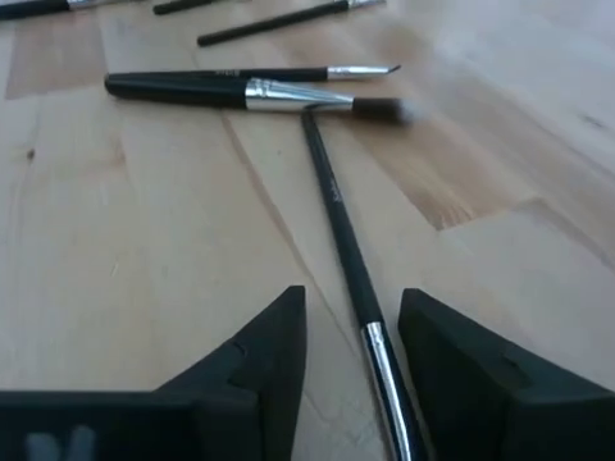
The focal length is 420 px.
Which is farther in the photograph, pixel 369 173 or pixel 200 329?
pixel 369 173

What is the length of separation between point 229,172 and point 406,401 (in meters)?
0.11

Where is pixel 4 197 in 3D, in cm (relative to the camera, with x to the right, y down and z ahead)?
(-12.2, -1.3, 16.8)

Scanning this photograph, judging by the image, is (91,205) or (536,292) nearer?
(536,292)

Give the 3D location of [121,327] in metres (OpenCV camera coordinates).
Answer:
(-0.056, 0.029, 0.126)

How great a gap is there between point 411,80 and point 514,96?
0.166 ft

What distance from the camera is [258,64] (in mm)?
232

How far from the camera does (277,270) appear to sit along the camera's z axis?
0.450 feet

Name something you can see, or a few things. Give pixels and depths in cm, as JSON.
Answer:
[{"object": "wooden table", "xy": [96, 231], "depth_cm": 15.4}, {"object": "thin makeup brush", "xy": [346, 263], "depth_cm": 13.0}]

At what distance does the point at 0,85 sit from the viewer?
9.02 inches

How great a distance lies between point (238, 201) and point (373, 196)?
0.169 feet

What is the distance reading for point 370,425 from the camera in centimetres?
10.1

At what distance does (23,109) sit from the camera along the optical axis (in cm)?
21.2

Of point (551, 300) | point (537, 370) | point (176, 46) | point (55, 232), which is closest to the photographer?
point (537, 370)

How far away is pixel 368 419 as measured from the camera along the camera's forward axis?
10.2 cm

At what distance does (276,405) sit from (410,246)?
3.41 inches

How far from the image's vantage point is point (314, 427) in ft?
0.33

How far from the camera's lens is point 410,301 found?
0.10m
